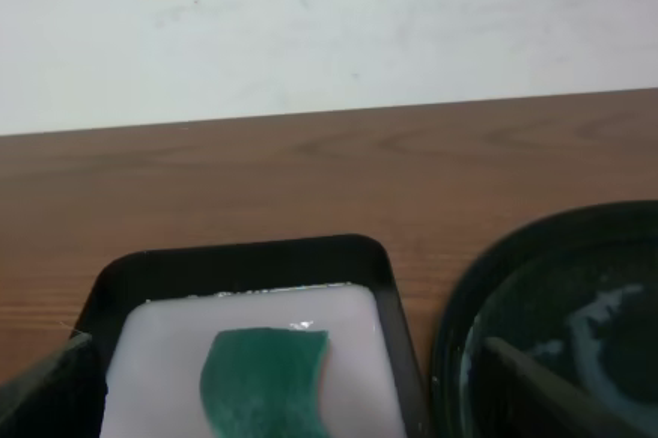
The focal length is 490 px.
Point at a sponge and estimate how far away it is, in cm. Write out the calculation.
Pixel: (270, 387)
Endpoints: (201, 393), (316, 393)
Size in the image = 316 − 201 = 115 px
True size ≈ 6.0 cm
Depth = focal length × true size / size in the image = 490 × 6.0 / 115 = 25.6 cm
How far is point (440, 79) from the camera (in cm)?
58.2
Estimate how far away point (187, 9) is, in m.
0.550
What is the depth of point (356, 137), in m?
0.540
